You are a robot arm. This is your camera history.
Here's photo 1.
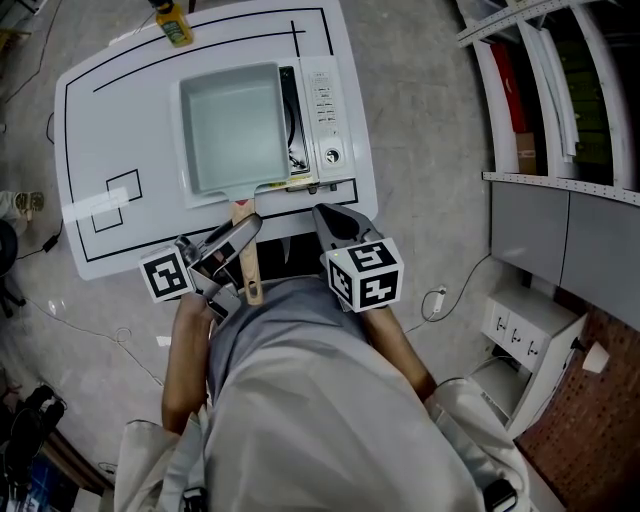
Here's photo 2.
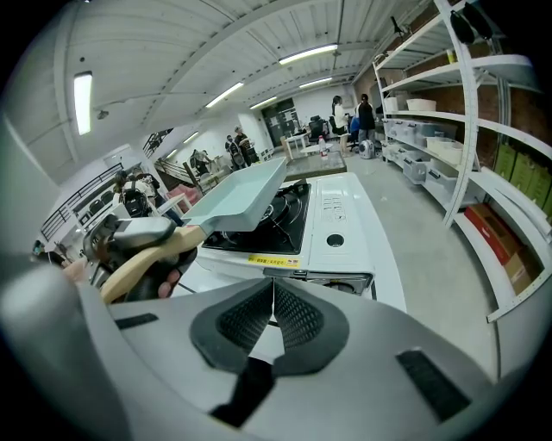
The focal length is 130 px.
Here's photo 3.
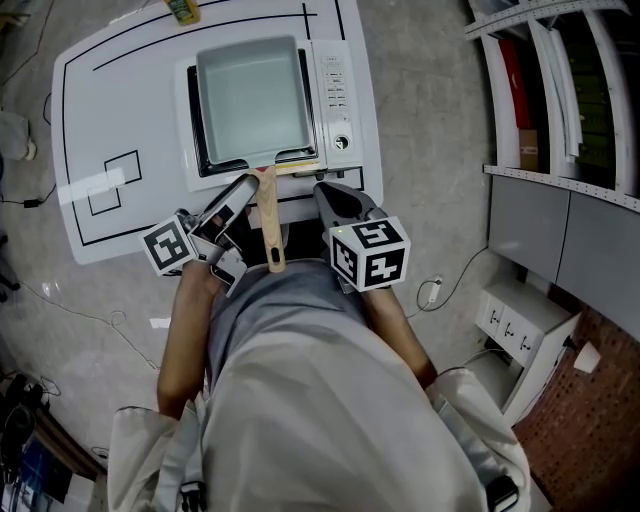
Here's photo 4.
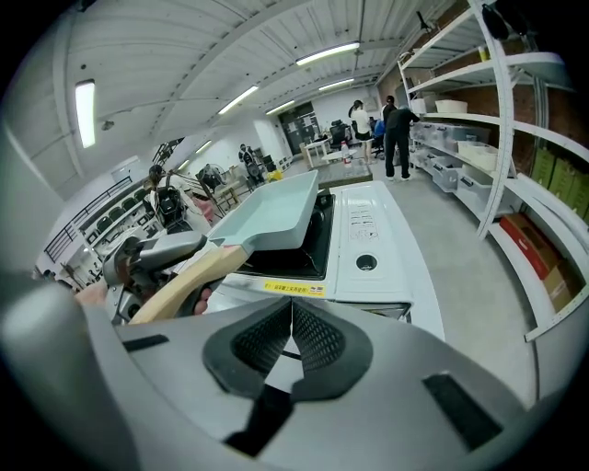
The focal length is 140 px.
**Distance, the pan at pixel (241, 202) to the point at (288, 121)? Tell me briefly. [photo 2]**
Best guess: 5886 mm.

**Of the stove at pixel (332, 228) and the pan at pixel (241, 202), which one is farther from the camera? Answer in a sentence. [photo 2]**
The pan is more distant.

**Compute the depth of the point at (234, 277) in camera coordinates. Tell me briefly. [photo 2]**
Looks like 266 mm.

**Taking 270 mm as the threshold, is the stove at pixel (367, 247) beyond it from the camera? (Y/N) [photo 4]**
N

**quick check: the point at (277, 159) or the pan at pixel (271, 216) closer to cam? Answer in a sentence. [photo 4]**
I'd say the pan at pixel (271, 216).

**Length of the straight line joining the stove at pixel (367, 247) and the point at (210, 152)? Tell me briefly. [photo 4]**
Roughly 6161 mm in a straight line.

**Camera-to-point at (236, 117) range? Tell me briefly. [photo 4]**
3901 mm or so.

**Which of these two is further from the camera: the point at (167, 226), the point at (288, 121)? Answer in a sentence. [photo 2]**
The point at (288, 121) is more distant.

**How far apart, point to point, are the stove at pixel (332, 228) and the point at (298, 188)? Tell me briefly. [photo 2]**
approx 162 mm

